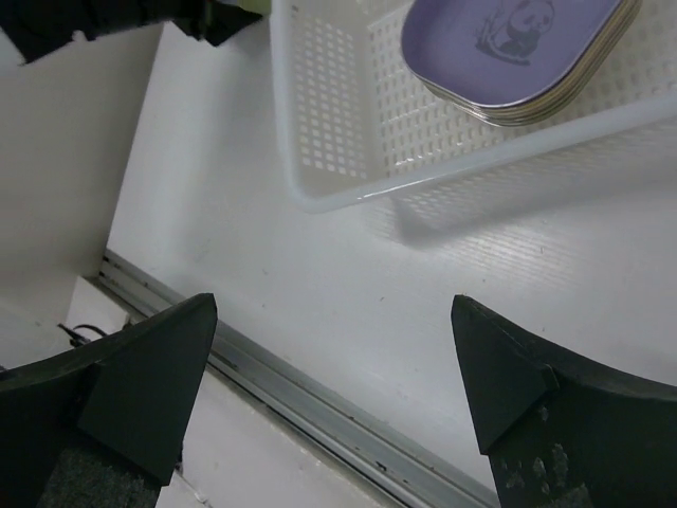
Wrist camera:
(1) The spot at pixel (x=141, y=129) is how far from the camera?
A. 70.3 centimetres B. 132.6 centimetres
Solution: A.
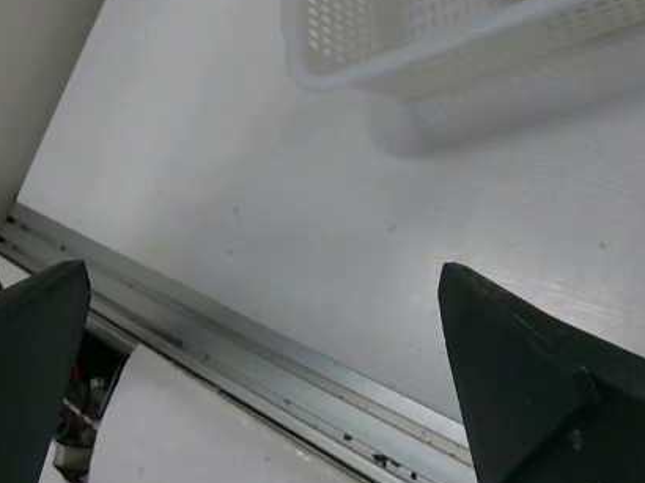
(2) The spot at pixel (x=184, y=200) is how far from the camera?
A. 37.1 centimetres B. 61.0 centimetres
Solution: B.
